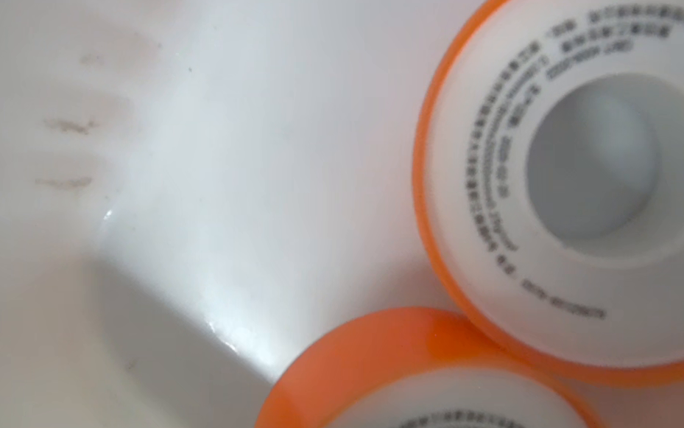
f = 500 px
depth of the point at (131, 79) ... 11.9 cm
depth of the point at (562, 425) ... 8.7 cm
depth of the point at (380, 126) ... 12.1 cm
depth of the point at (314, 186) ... 12.4 cm
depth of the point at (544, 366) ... 9.5 cm
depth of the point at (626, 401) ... 11.9 cm
